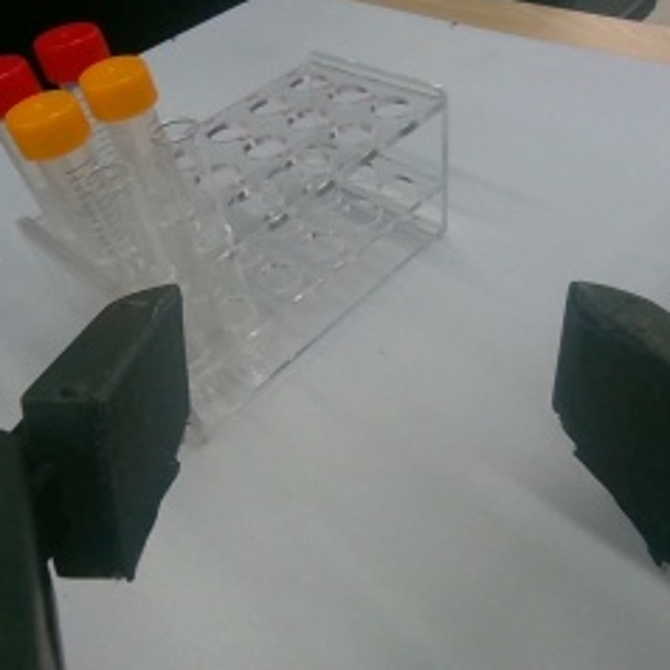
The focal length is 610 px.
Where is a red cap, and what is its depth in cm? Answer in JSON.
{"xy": [68, 46], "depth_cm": 18.5}
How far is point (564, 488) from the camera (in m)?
0.20
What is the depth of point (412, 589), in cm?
18.6
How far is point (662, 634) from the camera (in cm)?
16.8
